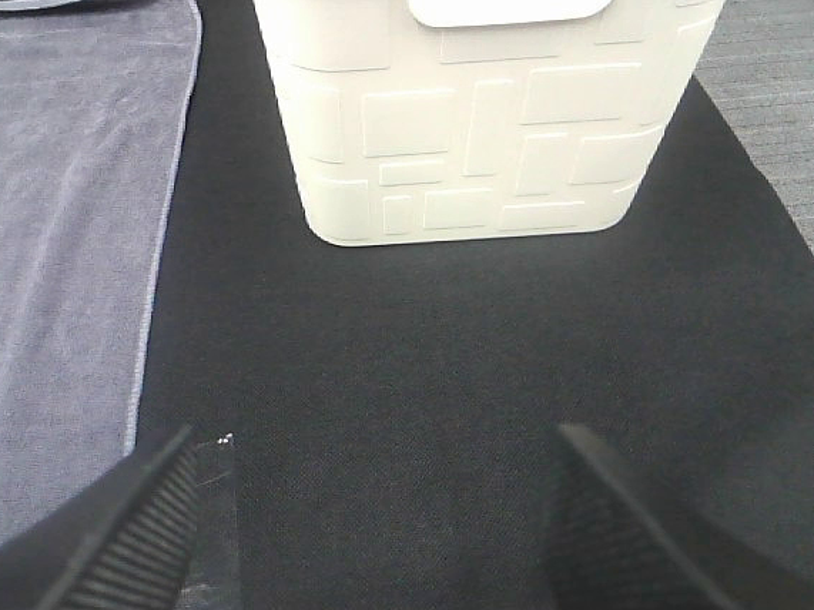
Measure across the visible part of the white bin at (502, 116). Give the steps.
True size ≈ 20.8 cm
Opposite edges: (280, 109), (673, 109)
Size in the image = 673 − 280 = 393 px
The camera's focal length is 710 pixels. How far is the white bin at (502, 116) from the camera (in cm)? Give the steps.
Depth = focal length × true size ÷ size in the image = 710 × 20.8 ÷ 393 = 37.6 cm
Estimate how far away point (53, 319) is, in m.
0.430
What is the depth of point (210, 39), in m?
0.604
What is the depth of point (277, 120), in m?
0.541
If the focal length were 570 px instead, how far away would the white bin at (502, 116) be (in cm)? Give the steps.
Depth = focal length × true size ÷ size in the image = 570 × 20.8 ÷ 393 = 30.2 cm
